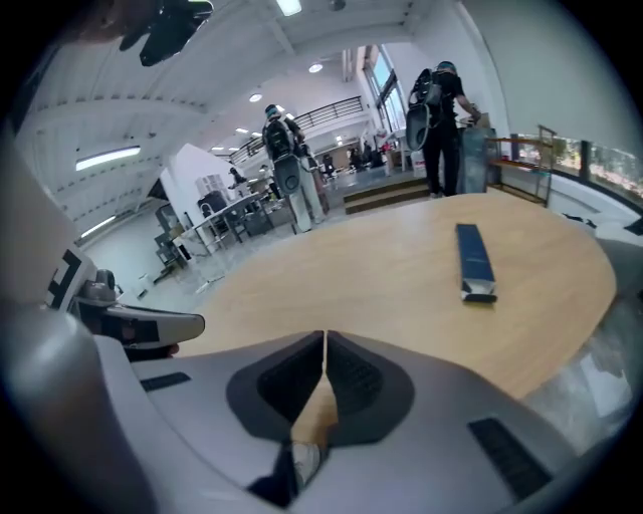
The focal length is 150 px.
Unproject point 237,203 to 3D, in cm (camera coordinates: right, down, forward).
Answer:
(-158.3, -99.0, 242.6)

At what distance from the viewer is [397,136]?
79.15 inches

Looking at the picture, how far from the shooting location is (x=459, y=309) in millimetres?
140

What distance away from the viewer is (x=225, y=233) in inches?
122.36

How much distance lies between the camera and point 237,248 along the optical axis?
2.571 metres

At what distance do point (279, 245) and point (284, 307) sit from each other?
298 mm

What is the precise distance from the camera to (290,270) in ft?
1.111

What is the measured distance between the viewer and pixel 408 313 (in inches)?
6.52

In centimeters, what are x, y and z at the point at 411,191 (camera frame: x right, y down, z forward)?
(117.2, -92.0, 182.7)

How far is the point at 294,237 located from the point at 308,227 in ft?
5.206

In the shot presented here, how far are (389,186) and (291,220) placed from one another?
1805mm

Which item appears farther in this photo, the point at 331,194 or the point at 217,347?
the point at 331,194

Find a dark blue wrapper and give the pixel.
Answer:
[474, 262]

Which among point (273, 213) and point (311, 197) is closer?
point (311, 197)

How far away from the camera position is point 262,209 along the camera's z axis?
2707mm

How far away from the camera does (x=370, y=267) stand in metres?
0.260

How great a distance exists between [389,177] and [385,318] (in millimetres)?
2991

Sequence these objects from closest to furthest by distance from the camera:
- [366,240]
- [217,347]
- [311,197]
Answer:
1. [217,347]
2. [366,240]
3. [311,197]
